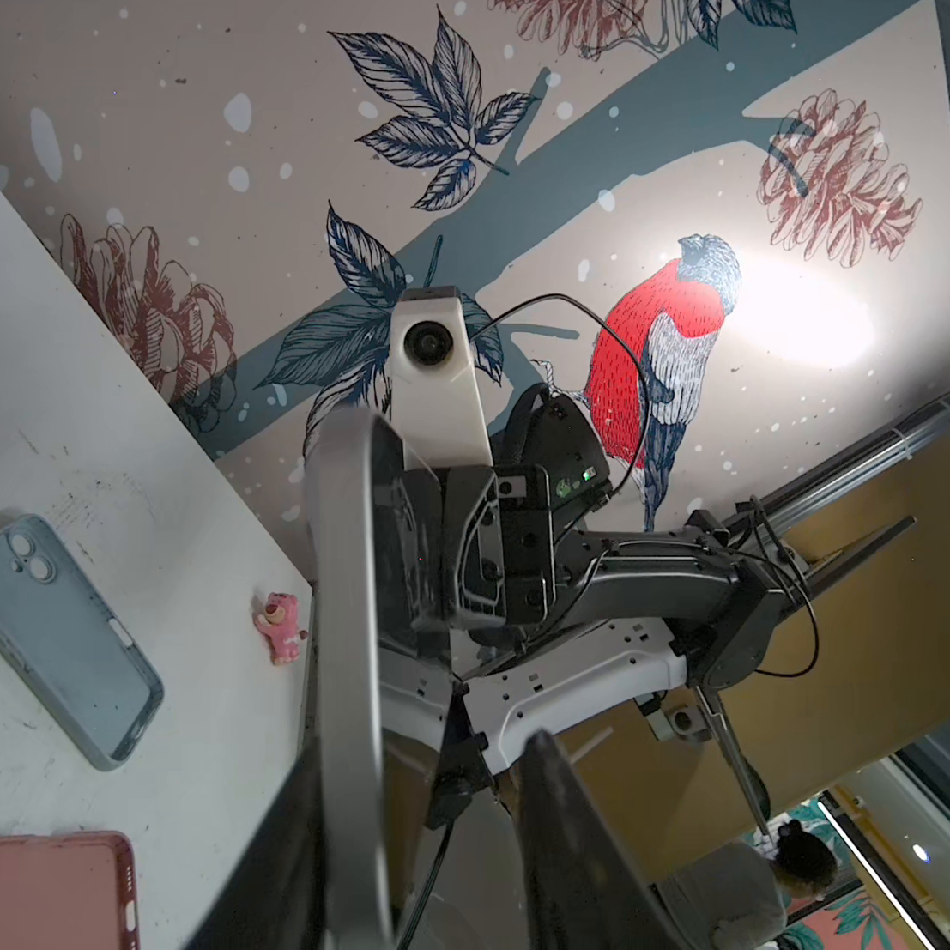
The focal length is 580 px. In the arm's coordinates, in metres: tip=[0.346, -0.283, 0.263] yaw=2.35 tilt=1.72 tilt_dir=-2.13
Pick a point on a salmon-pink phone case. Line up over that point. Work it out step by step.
Salmon-pink phone case: pixel (26, 891)
Where the gripper would land: left of the image
Error right in the image ≈ 0.049 m
Error up in the image ≈ 0.147 m
Image right, in the arm's axes = (cos(yaw), sin(yaw)) = (cos(2.35), sin(2.35)) = (-0.703, 0.711)
Image up, in the arm's axes = (-sin(yaw), cos(yaw)) = (-0.711, -0.703)
Move = error right * image right + error up * image up = 0.049 * (-0.703, 0.711) + 0.147 * (-0.711, -0.703) = (-0.139, -0.069) m
Goal = tip + move = (0.346, -0.283) + (-0.139, -0.069) = (0.207, -0.352) m
Distance to move = sqrt((-0.139)^2 + (-0.069)^2) = 0.155 m
Lined up before moving (within 0.02 m)? 0.155 >= 0.02, so no
